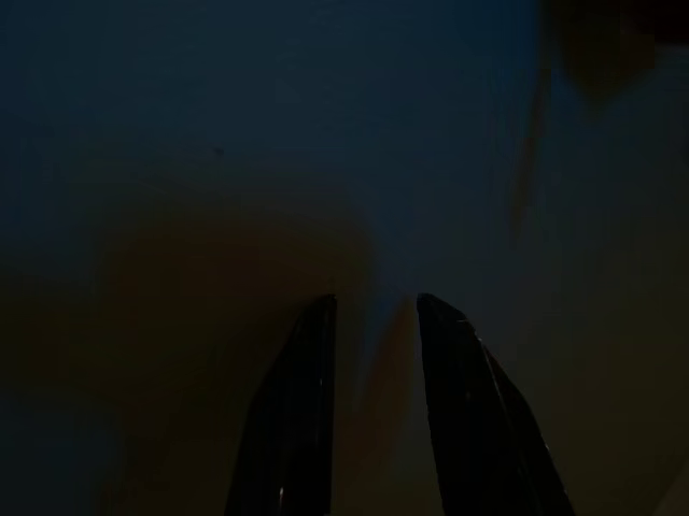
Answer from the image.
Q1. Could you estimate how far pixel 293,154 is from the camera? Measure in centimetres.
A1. 8.8

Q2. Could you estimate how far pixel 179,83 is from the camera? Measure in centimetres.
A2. 7.9

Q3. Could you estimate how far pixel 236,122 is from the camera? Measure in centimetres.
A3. 8.2

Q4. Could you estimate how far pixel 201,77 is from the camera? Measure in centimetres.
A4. 7.9

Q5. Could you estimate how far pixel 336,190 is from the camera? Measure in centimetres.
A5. 10.0

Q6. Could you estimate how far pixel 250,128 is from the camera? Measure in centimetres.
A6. 8.3

